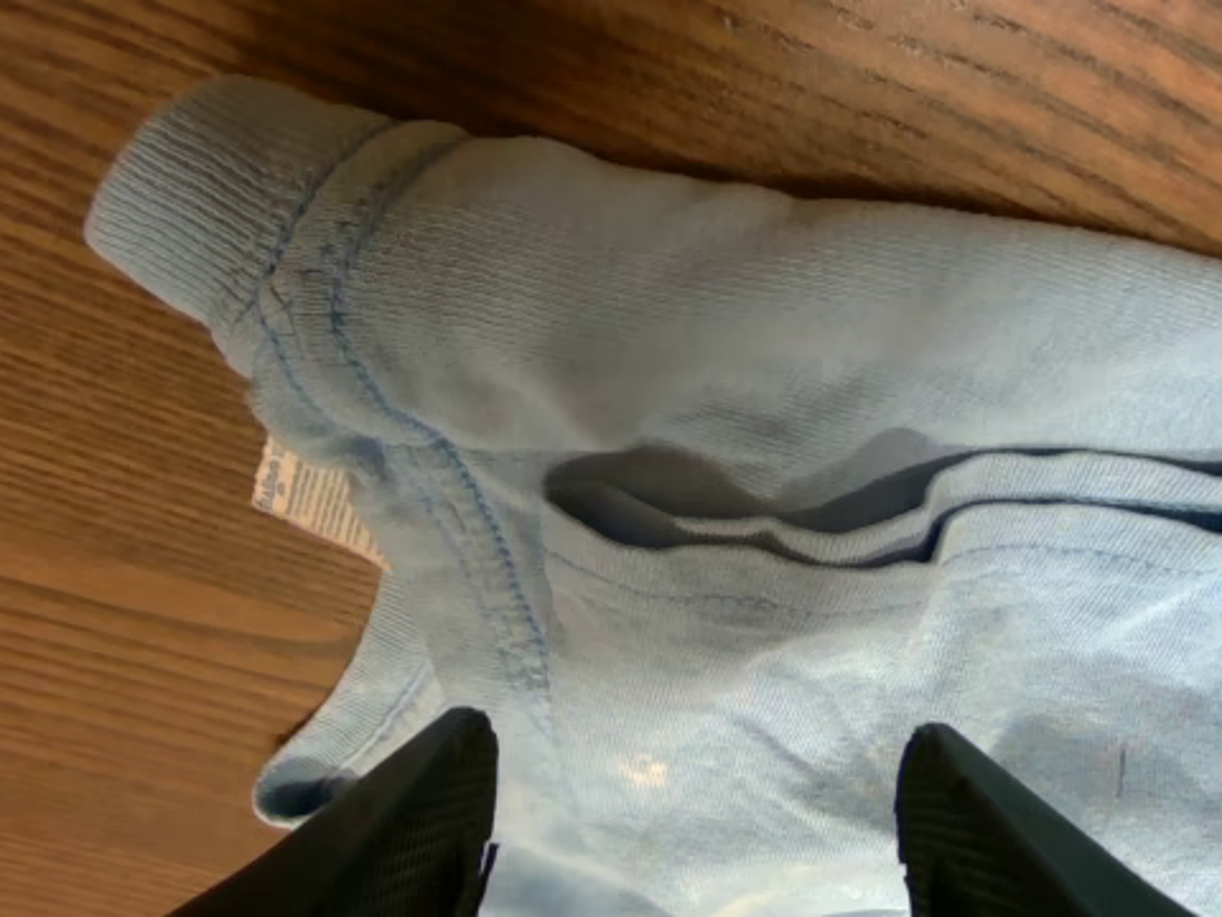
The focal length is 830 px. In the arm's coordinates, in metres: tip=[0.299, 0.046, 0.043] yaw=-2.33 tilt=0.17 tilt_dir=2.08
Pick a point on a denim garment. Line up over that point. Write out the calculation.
Denim garment: pixel (833, 472)
Spot straight below the gripper: (712, 506)
Error right in the picture ~ 0.019 m
Error up in the picture ~ 0.008 m
Picture right, in the arm's axes = (cos(yaw), sin(yaw)) = (cos(-2.33), sin(-2.33)) = (-0.688, -0.725)
Picture up, in the arm's axes = (-sin(yaw), cos(yaw)) = (0.725, -0.688)
Move = error right * picture right + error up * picture up = 0.019 * (-0.688, -0.725) + 0.008 * (0.725, -0.688) = (-0.007, -0.019) m
New position = tip + move = (0.299, 0.046) + (-0.007, -0.019) = (0.292, 0.027) m
Length of the move = sqrt((-0.007)**2 + (-0.019)**2) = 0.02025 m
Lined up to begin with (within 0.02 m)? 0.02025 >= 0.02, so no
